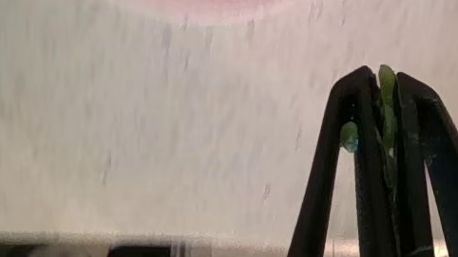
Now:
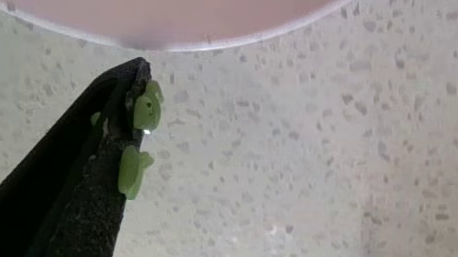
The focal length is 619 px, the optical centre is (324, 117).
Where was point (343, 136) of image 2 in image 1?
[309, 108]
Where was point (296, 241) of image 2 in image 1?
[272, 200]
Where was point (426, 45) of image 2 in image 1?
[367, 37]
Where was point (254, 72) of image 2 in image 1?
[245, 58]
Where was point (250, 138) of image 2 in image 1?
[240, 111]
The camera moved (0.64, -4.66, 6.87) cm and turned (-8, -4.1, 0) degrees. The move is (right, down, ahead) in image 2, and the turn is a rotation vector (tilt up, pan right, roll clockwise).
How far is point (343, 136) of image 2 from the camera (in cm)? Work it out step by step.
In image 1: (309, 108)
Lens distortion: small
With the camera's turn undone = (309, 108) rotated by (8, 4.1, 0) degrees = (353, 21)
Disparity in y = 21 - 136 = -115 px
Pixels from centre = 21 - 117 = -96 px
Depth = (focal length · move down - pixels from centre · move ahead) / disparity = (619 · (-4.66) - (-96) · 6.87) / (-115) = (-2884.54 - (-659.52)) / (-115) = -2225.02 / (-115) = 19.3 cm
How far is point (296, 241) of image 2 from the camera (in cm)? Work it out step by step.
In image 1: (272, 200)
Lens distortion: small
With the camera's turn undone = (272, 200) rotated by (8, 4.1, 0) degrees = (317, 113)
Disparity in y = 113 - 241 = -128 px
Pixels from centre = 113 - 117 = -4 px
Depth = (focal length · move down - pixels from centre · move ahead) / disparity = (619 · (-4.66) - (-4) · 6.87) / (-128) = (-2884.54 - (-27.48)) / (-128) = -2857.06 / (-128) = 22.3 cm
